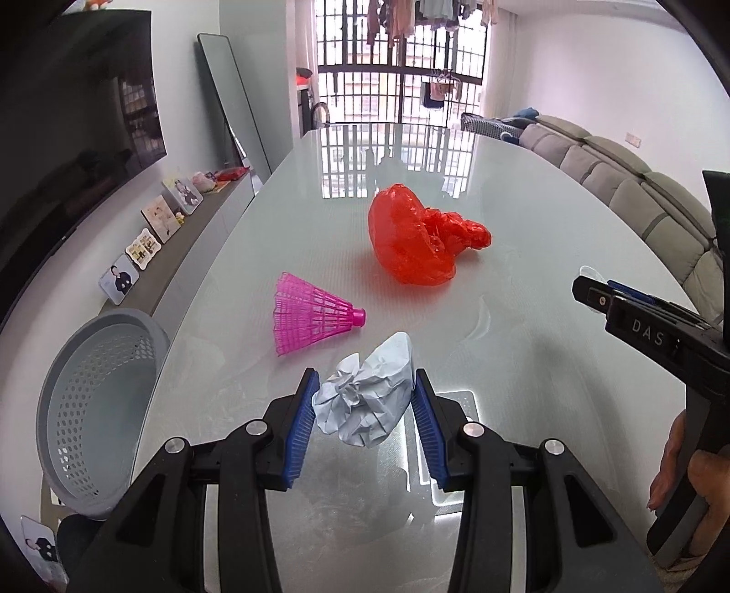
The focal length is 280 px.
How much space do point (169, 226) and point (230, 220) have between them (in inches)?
15.82

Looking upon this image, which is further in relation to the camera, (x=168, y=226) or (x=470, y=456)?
(x=168, y=226)

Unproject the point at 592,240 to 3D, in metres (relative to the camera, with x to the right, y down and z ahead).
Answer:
(0.405, -0.115, 0.366)

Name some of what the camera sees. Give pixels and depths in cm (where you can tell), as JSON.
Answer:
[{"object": "crumpled white paper ball", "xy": [368, 404], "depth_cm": 10.1}, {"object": "grey perforated basket", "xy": [97, 411]}, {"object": "crumpled red plastic bag", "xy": [418, 240], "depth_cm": 21.7}, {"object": "glass table", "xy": [524, 364]}, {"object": "pink shuttlecock", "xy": [311, 314], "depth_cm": 19.5}]

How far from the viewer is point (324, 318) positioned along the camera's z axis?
0.200 metres

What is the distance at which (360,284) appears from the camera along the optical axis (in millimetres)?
268

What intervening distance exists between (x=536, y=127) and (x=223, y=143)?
2973 mm

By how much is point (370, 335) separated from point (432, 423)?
0.473ft

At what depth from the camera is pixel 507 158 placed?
66.2 cm

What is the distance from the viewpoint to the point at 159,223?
95.6 cm

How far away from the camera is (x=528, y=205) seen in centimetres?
43.1

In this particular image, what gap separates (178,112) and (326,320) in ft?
5.682

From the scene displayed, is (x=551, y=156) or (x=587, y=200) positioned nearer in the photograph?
(x=587, y=200)

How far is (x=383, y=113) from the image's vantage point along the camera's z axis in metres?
3.246

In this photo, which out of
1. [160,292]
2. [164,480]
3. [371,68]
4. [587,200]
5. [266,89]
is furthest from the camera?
[371,68]

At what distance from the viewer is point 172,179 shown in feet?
3.486

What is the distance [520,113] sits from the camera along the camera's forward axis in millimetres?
2366

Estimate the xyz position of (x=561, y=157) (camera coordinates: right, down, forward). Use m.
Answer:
(1.765, -1.326, 1.783)
